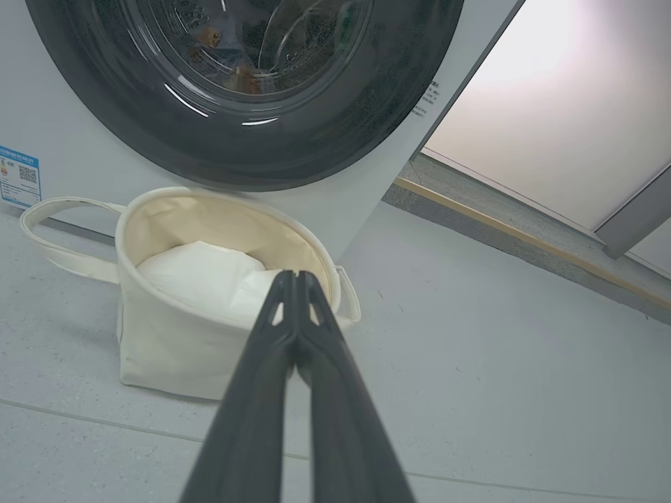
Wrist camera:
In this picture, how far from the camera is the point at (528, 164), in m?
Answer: ~1.734 meters.
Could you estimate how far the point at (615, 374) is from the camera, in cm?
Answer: ~121.9 centimeters.
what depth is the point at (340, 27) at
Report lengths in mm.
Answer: ~431 millimeters.
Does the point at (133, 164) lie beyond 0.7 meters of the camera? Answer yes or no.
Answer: No.
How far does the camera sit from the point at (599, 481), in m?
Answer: ~0.809 meters.
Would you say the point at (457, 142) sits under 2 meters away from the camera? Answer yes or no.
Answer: Yes.
